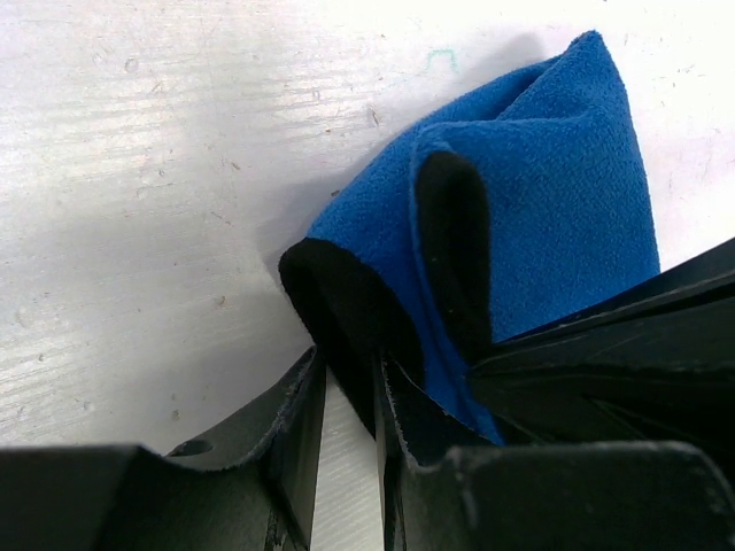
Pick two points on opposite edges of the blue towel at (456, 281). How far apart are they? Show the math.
Physical size ≈ 14.2 cm
Endpoints: (346, 392), (629, 109)
Size in the image = sqrt((629 - 346)^2 + (392 - 109)^2) = 400 px
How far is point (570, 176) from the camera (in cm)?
14.6
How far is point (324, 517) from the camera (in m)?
0.161
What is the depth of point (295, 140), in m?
0.139
